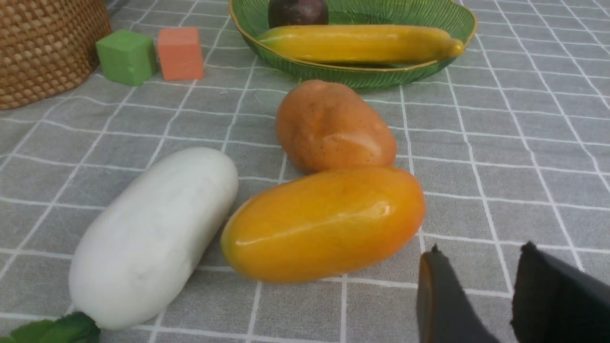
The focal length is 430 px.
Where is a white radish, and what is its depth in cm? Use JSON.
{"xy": [152, 237], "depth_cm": 21.2}
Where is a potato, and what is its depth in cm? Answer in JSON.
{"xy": [333, 126], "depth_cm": 27.4}
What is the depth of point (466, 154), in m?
0.34
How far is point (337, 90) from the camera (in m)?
0.30
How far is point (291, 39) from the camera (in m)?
0.40
